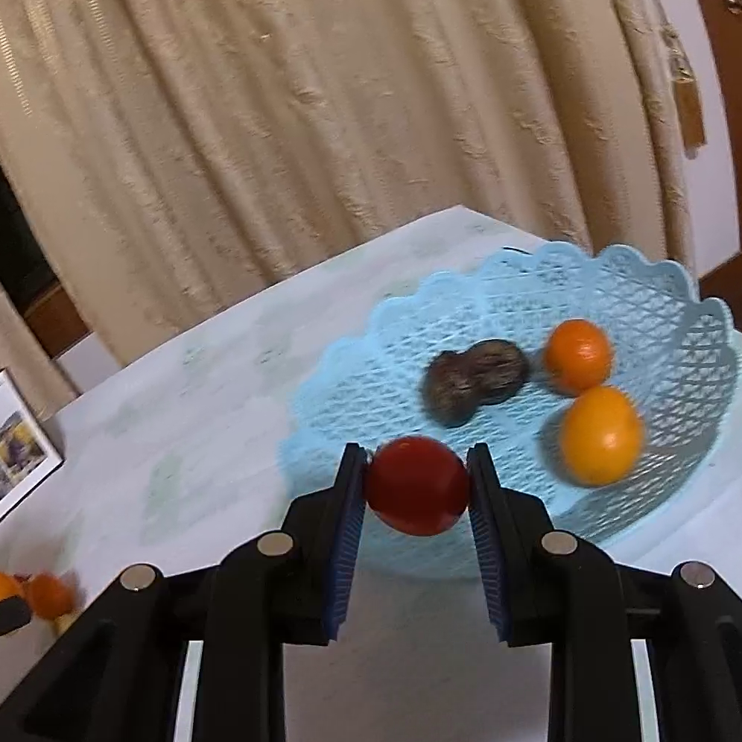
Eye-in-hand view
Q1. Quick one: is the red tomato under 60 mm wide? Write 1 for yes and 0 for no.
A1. 1

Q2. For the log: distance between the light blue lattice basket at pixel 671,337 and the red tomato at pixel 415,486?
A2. roughly 163 mm

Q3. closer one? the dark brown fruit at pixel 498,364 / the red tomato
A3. the red tomato

